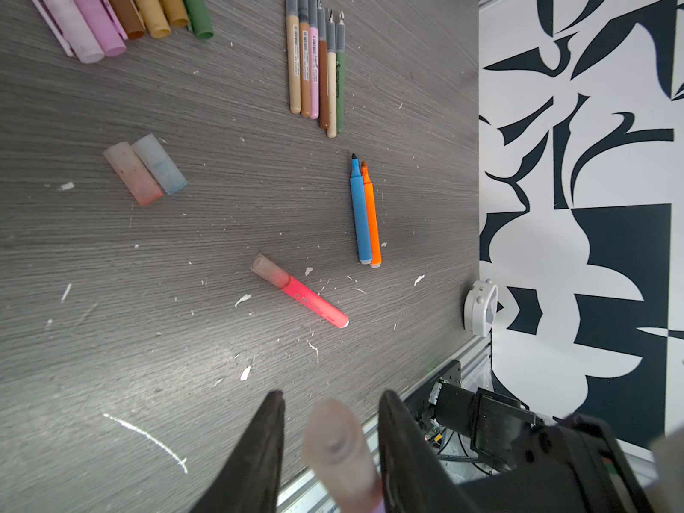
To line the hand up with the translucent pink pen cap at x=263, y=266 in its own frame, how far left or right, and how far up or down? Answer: Left 2.2 inches and down 1.6 inches.
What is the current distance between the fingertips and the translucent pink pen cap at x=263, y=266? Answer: Around 6.7 inches.
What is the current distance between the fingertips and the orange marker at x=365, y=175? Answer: Around 11.3 inches.
